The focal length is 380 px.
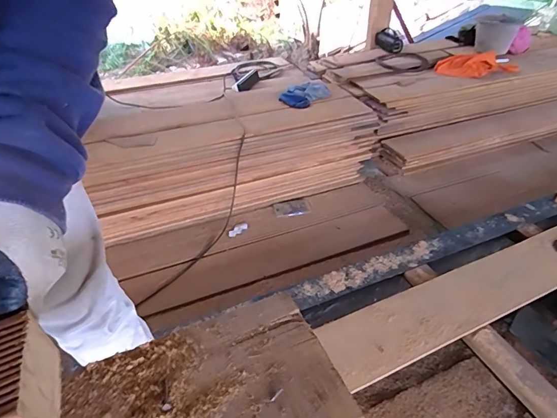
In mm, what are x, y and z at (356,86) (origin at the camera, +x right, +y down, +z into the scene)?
(453, -704, 2186)

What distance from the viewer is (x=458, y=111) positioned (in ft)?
6.904

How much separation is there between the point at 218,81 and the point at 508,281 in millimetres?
1867

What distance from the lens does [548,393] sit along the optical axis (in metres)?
0.920

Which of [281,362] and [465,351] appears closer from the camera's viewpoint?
[281,362]

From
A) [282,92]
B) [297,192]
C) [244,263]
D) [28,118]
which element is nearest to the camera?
[28,118]

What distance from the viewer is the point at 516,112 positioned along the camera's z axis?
6.793 feet

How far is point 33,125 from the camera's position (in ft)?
0.819

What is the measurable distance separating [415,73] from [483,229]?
1.209m

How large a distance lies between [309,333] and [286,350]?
0.98 inches

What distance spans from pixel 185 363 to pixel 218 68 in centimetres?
246.1

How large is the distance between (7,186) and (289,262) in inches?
52.13

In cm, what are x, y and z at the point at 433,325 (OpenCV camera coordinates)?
(43.0, 32.4, 104.7)

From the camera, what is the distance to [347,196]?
176.2cm

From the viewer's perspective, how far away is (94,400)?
287 mm

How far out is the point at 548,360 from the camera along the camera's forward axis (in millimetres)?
1869

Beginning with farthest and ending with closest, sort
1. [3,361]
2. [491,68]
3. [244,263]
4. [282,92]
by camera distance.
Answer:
[491,68] → [282,92] → [244,263] → [3,361]

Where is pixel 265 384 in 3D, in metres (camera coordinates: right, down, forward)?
(-0.010, 0.133, 0.289)

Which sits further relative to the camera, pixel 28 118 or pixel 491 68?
pixel 491 68

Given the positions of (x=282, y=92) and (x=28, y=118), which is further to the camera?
(x=282, y=92)

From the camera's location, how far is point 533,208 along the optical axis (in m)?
1.497

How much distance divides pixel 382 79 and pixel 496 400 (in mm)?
1777

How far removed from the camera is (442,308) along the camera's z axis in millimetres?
1083
